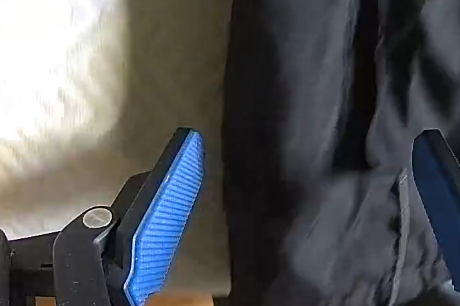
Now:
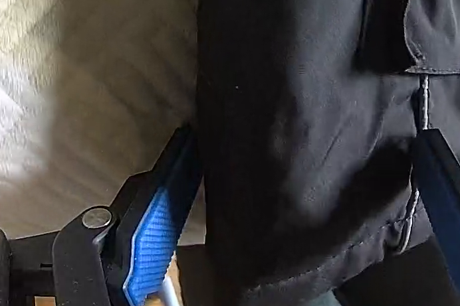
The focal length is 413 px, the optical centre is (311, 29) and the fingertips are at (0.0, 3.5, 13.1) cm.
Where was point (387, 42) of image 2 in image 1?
[360, 152]
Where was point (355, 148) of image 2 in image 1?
[340, 225]
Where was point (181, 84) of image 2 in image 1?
[211, 179]
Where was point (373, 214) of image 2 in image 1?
[362, 270]
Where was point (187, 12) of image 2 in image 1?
[215, 129]
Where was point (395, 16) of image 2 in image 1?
[362, 134]
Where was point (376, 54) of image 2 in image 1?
[352, 160]
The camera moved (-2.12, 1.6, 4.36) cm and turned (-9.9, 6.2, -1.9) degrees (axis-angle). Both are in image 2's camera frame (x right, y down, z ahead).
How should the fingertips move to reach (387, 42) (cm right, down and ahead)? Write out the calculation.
Same point in image 1: (360, 152)
Lens distortion: small
With the camera's turn undone = (360, 152) rotated by (9.9, -6.2, 1.9) degrees = (311, 78)
Shift in x = 311 − 387 = -76 px
Pixels from centre = 311 − 311 = 0 px
Depth = (focal length × move right − pixels from centre × move ahead) / shift = (413 × (-2.12) − 0 × 4.36) / (-76) = (-875.56 − 0) / (-76) = -875.56 / (-76) = 11.5 cm
Right of the camera = (x − centre x) × depth / focal length = (387 − 311) × 11.5 / 413 = 2.1 cm
Down from the camera = (y − centre y) × depth / focal length = (42 − 29) × 11.5 / 413 = 0.4 cm
Offset = (right, down, depth) − fingertips = (2.1, 0.4, 11.5) − (0.0, 3.5, 13.1) = (2.1, -3.1, -1.6) cm
Between the fingers? no
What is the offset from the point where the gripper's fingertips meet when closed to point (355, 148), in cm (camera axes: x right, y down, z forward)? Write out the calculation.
Same point in image 1: (340, 225)
Lens distortion: large, but it has little effect on this depth
With the camera's turn undone = (340, 225) rotated by (9.9, -6.2, 1.9) degrees = (290, 143)
Shift in x = 290 − 355 = -65 px
Pixels from centre = 290 − 311 = -21 px
Depth = (focal length × move right − pixels from centre × move ahead) / shift = (413 × (-2.12) − (-21) × 4.36) / (-65) = (-875.56 − (-91.56)) / (-65) = -784 / (-65) = 12.1 cm
Right of the camera = (x − centre x) × depth / focal length = (355 − 311) × 12.1 / 413 = 1.3 cm
Down from the camera = (y − centre y) × depth / focal length = (148 − 29) × 12.1 / 413 = 3.5 cm
Offset = (right, down, depth) − fingertips = (1.3, 3.5, 12.1) − (0.0, 3.5, 13.1) = (1.3, 0.0, -1.0) cm
Between the fingers? yes
